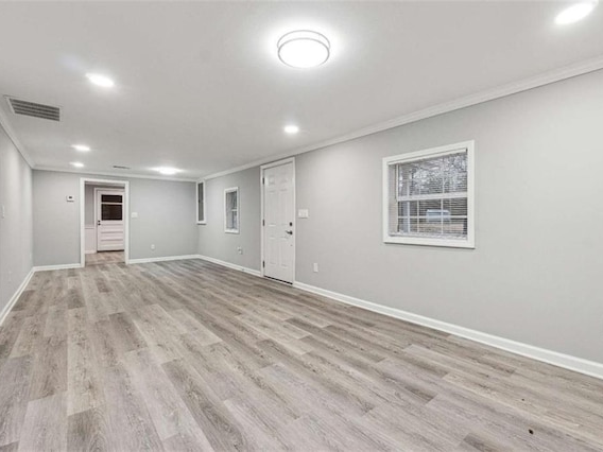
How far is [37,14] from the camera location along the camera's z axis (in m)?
1.76

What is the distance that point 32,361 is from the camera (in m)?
2.46

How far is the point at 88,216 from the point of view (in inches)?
379

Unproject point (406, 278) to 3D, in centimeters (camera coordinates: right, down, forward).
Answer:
(118, 59, 335)

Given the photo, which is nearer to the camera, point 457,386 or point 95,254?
point 457,386

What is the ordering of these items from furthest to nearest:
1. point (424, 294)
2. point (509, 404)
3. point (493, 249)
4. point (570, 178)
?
point (424, 294) > point (493, 249) > point (570, 178) > point (509, 404)

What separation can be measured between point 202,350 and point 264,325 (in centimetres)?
77

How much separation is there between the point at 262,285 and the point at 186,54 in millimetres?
3712

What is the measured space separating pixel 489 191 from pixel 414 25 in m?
1.63

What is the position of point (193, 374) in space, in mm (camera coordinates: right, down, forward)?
(-789, 1091, 2241)

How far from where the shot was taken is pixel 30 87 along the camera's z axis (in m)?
2.71

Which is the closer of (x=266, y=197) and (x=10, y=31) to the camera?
(x=10, y=31)

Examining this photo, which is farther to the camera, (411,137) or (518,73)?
(411,137)

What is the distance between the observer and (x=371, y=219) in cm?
373

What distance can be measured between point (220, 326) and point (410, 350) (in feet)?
6.30

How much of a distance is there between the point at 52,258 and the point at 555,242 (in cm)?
866

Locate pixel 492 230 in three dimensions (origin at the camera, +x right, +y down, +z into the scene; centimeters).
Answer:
(173, 4, 268)

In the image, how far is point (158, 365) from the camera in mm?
2370

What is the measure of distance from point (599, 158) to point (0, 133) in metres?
5.90

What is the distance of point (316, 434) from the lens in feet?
5.24

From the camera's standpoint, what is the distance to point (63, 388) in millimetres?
2052

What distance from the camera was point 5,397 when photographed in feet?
6.43

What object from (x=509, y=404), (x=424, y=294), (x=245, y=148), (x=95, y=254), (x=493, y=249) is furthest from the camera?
(x=95, y=254)
